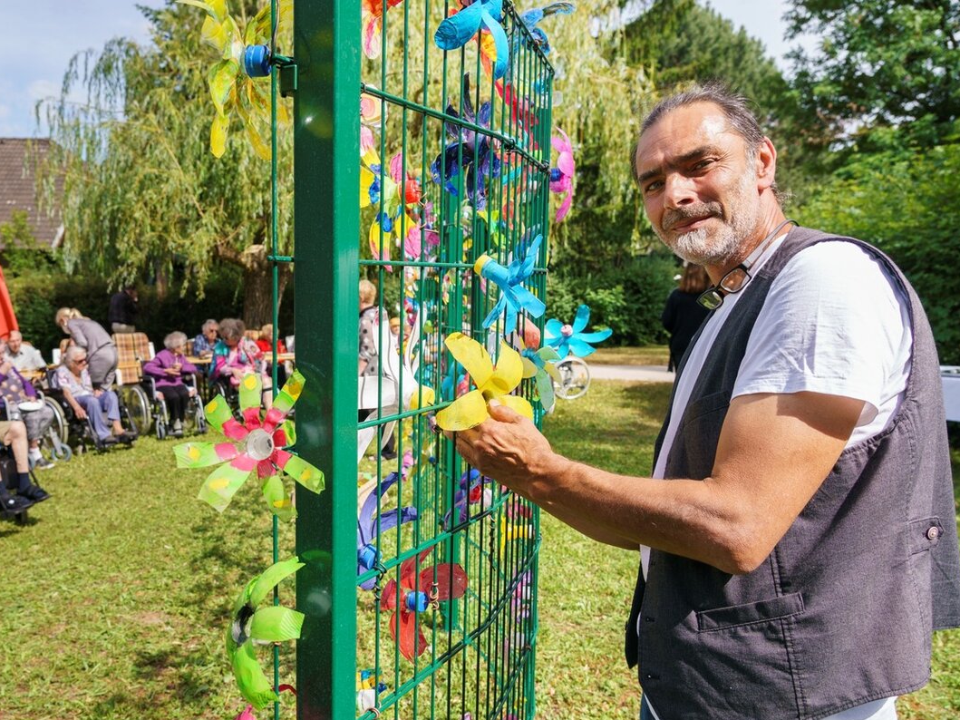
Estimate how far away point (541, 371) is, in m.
1.438
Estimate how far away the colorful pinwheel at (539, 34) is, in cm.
162.3
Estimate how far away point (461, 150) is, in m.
1.439
